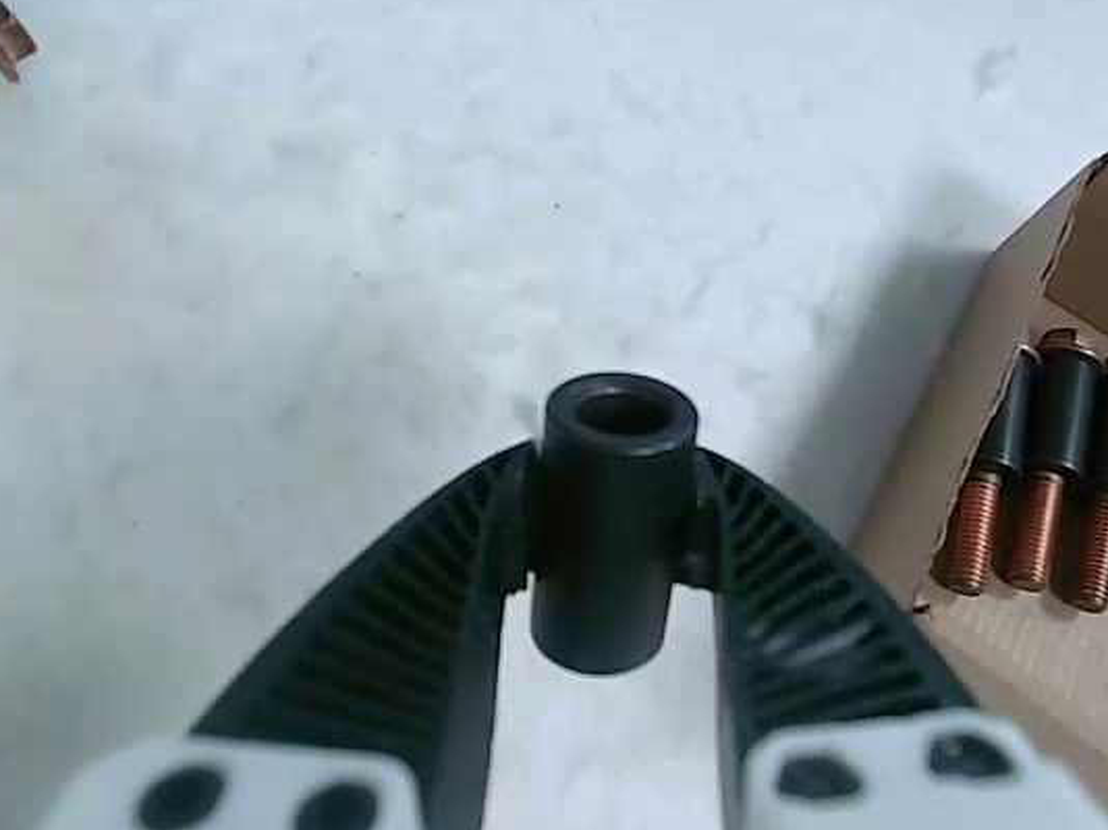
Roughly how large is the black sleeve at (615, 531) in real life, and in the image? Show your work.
Physical size ~ 4.2 cm
Edge pixels: (615, 374), (615, 673)
Apparent size = 673 - 374 = 299 px
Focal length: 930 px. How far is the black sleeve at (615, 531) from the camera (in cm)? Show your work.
Depth = focal length * physical size / apparent size = 930 * 4.2 / 299 = 13.1 cm
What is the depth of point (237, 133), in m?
0.23
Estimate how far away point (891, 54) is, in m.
0.32
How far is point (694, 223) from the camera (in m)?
0.26
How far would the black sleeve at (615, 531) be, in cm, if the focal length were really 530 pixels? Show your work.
Depth = focal length * physical size / apparent size = 530 * 4.2 / 299 = 7.4 cm
